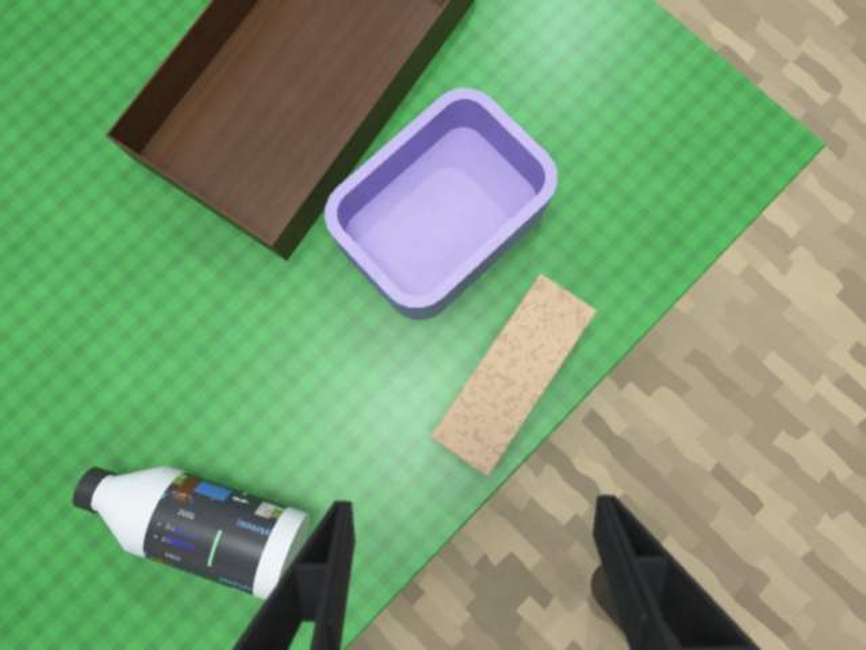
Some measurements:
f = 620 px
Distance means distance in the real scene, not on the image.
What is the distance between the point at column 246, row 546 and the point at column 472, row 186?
Approx. 12 inches
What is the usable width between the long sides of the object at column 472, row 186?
Approx. 4 inches
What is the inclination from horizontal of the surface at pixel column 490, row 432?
Approx. 0 deg
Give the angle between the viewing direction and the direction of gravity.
Approx. 9 deg
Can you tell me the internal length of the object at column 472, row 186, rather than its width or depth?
Approx. 6 inches
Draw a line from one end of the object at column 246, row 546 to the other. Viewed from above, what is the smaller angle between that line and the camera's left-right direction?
Approx. 18 deg
